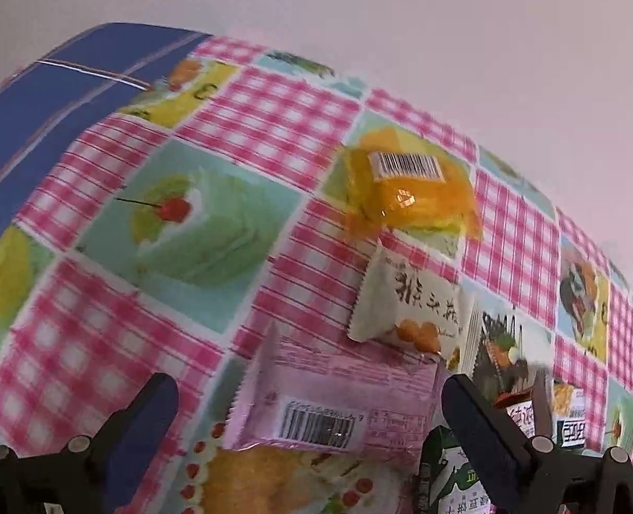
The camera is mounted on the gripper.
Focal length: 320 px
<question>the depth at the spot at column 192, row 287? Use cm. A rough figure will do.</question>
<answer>18</answer>
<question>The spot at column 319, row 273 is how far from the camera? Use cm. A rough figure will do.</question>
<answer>20</answer>
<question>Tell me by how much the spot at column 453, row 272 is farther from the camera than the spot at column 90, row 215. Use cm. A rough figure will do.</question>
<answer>5</answer>
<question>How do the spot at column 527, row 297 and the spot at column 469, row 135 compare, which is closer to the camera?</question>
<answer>spot at column 527, row 297</answer>
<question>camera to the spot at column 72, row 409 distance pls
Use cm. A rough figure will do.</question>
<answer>12</answer>
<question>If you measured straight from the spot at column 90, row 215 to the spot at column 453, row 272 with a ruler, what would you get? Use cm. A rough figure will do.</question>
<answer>27</answer>
